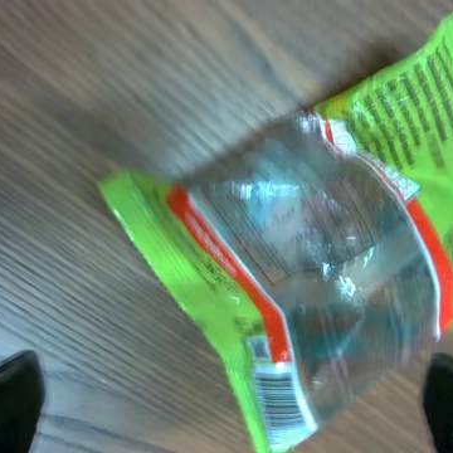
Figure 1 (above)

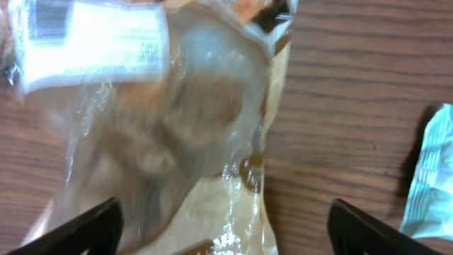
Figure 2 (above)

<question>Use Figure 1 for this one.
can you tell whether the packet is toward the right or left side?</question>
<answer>right</answer>
